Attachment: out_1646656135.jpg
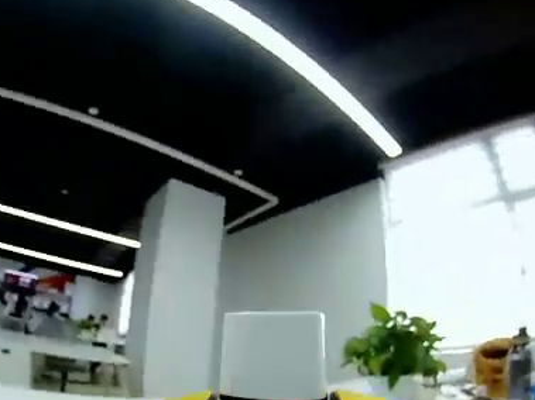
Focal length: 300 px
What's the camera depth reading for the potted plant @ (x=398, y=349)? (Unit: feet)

approximately 2.5 ft

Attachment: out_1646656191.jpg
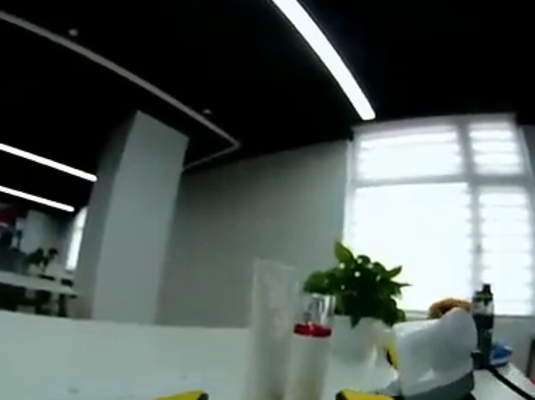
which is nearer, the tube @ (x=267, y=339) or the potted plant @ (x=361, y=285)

the tube

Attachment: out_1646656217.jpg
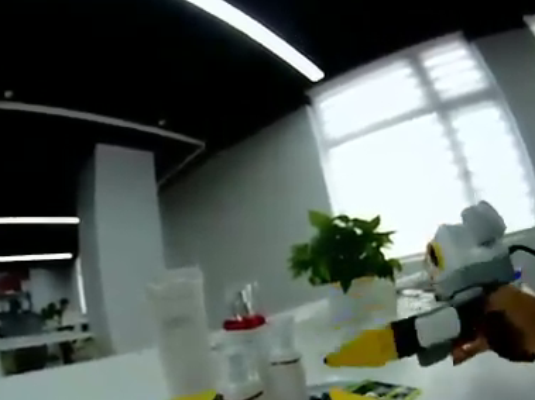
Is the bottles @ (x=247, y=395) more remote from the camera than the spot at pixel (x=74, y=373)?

no

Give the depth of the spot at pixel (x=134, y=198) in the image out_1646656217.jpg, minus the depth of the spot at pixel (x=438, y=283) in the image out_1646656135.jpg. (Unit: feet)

2.7 ft

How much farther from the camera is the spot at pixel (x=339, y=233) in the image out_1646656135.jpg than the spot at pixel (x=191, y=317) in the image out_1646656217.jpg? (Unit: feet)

8.8 ft

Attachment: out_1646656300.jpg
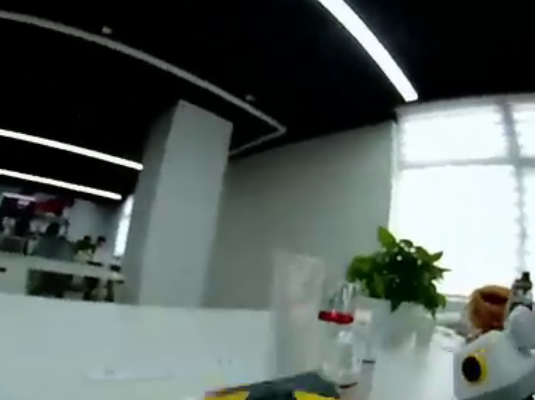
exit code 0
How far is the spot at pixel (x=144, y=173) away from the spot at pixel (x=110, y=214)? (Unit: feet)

approximately 7.4 ft

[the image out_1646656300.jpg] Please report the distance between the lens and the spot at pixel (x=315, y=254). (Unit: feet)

approximately 9.1 ft

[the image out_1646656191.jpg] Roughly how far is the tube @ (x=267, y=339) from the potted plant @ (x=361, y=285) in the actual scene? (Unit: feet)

approximately 2.4 ft

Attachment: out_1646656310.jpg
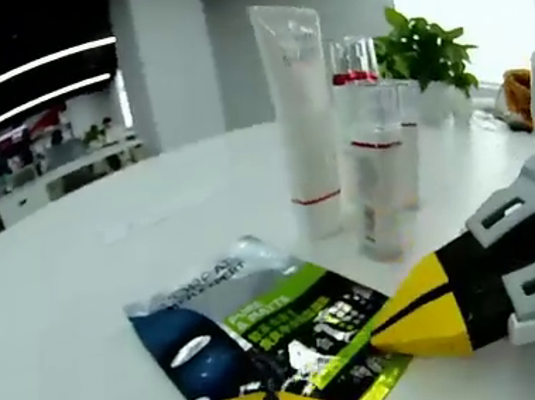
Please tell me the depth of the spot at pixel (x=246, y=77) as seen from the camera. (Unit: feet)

approximately 10.6 ft

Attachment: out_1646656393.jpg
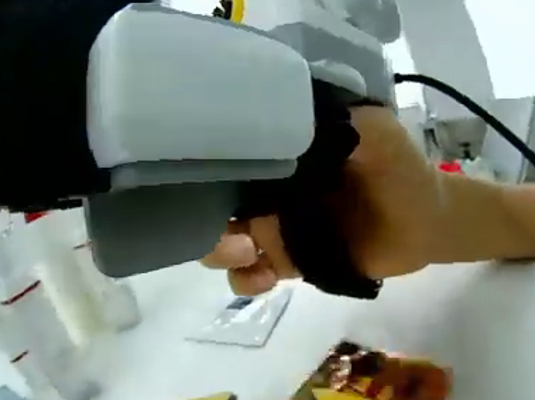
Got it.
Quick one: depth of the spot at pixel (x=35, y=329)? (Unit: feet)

approximately 0.4 ft

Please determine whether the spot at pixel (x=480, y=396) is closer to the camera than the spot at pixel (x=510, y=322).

yes

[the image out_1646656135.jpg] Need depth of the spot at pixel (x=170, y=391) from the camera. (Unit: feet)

approximately 7.3 ft

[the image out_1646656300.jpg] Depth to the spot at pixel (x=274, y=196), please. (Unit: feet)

approximately 11.2 ft

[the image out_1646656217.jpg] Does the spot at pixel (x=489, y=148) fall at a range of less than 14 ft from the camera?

yes

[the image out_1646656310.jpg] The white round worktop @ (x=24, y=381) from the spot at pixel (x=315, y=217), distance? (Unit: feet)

approximately 0.8 ft

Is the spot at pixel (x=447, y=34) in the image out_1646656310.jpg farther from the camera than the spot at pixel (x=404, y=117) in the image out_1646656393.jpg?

no

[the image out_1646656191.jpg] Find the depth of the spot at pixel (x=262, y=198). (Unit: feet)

approximately 10.7 ft

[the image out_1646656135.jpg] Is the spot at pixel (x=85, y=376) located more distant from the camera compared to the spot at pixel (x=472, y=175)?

yes

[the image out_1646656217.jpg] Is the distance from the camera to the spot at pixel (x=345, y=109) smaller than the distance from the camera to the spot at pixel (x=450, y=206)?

no

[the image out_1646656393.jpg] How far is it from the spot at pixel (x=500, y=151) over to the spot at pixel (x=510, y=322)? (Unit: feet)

approximately 3.1 ft

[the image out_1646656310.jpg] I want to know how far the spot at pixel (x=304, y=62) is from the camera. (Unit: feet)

approximately 0.7 ft

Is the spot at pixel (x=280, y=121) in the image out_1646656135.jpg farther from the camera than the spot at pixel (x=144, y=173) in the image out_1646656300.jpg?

no

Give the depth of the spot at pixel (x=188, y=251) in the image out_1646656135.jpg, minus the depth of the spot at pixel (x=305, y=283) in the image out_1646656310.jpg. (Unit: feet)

9.0 ft

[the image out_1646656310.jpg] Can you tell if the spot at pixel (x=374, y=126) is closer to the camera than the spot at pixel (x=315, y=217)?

yes

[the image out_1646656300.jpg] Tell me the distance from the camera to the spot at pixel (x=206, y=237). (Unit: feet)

approximately 9.8 ft

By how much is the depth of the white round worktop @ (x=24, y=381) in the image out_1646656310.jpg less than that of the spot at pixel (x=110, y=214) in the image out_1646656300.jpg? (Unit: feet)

15.0 ft

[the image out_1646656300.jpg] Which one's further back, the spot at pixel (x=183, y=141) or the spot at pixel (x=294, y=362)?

the spot at pixel (x=183, y=141)

